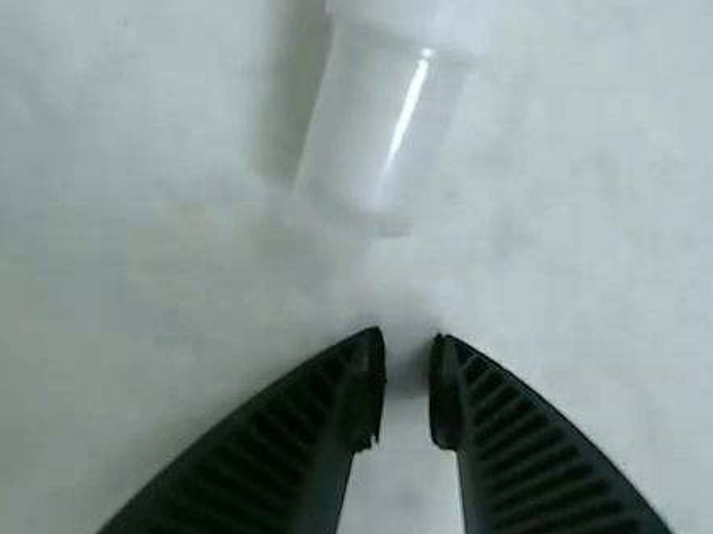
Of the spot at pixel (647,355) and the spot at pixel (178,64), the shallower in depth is the spot at pixel (178,64).
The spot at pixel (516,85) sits 128 mm from the camera.
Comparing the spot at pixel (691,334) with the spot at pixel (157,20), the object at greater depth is the spot at pixel (691,334).
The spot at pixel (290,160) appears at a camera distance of 125 mm.
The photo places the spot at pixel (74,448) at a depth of 133 mm.
